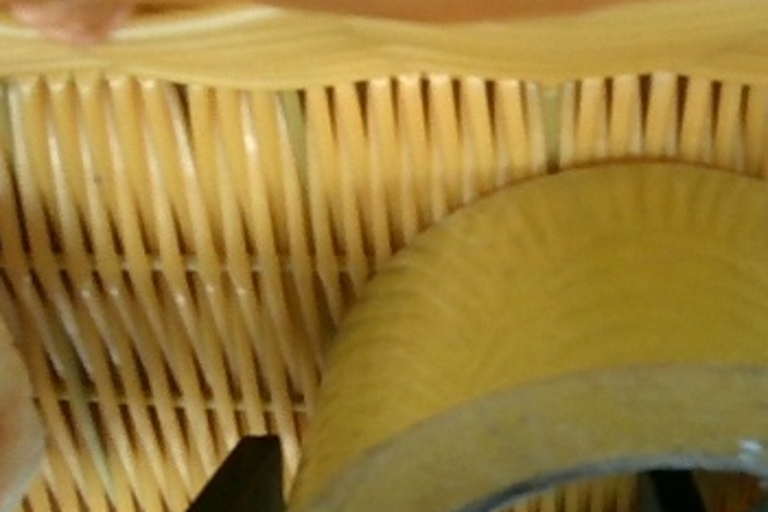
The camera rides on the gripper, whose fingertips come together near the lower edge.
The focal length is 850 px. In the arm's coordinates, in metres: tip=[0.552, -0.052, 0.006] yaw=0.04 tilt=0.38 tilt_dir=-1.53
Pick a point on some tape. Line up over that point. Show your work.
Tape: at (626, 318)
Spot straight below the gripper: (457, 507)
Offset right in the picture ~ 0.027 m
Offset up in the picture ~ 0.066 m
Picture right, in the arm's axes = (cos(yaw), sin(yaw)) = (cos(0.04), sin(0.04)) = (0.999, 0.040)
Picture up, in the arm's axes = (-sin(yaw), cos(yaw)) = (-0.040, 0.999)
Move = offset right * picture right + offset up * picture up = 0.027 * (0.999, 0.040) + 0.066 * (-0.040, 0.999) = (0.024, 0.067) m
Goal = tip + move = (0.552, -0.052) + (0.024, 0.067) = (0.576, 0.015) m
Distance to move = sqrt(0.024**2 + 0.067**2) = 0.071 m
Lined up to begin with (within 0.02 m)? 0.071 >= 0.02, so no
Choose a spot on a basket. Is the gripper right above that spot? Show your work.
Basket: at (176, 198)
Spot straight below the gripper: (457, 507)
Offset right in the picture ~ -0.043 m
Offset up in the picture ~ 0.065 m
Picture right, in the arm's axes = (cos(yaw), sin(yaw)) = (cos(0.04), sin(0.04)) = (0.999, 0.040)
Picture up, in the arm's axes = (-sin(yaw), cos(yaw)) = (-0.040, 0.999)
Move = offset right * picture right + offset up * picture up = -0.043 * (0.999, 0.040) + 0.065 * (-0.040, 0.999) = (-0.046, 0.063) m
Goal = tip + move = (0.552, -0.052) + (-0.046, 0.063) = (0.506, 0.011) m
Distance to move = sqrt((-0.046)**2 + 0.063**2) = 0.078 m
Lined up (within 0.02 m)? 0.078 >= 0.02, so no
